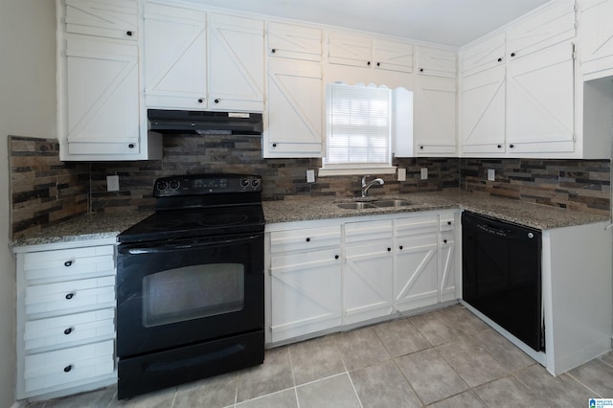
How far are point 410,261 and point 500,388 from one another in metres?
0.95

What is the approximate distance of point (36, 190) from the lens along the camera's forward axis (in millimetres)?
1596

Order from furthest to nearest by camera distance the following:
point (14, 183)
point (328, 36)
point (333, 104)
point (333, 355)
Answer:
1. point (333, 104)
2. point (328, 36)
3. point (333, 355)
4. point (14, 183)

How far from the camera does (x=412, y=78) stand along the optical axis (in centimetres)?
255

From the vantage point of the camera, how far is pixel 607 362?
5.81 feet

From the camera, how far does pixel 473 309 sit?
2.33 meters

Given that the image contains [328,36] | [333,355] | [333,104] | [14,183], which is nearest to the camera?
[14,183]

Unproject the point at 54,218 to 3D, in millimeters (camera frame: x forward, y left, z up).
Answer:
(1721, 1632, -96)

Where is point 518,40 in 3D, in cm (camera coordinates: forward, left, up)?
(218, -173, 134)

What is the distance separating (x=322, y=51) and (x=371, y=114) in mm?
887

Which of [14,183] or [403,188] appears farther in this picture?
[403,188]

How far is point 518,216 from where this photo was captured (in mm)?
1888

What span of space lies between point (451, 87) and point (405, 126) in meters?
0.61

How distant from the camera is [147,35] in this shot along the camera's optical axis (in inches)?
73.7

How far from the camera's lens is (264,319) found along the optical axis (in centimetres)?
179

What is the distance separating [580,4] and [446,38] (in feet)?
3.03

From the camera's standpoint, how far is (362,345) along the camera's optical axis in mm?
1975

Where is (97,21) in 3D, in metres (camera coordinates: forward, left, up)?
(1.79, 1.40, 1.22)

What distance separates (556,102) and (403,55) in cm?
125

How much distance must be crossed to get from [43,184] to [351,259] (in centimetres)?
210

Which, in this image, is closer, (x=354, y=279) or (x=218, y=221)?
(x=218, y=221)

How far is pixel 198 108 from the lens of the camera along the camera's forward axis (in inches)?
78.2
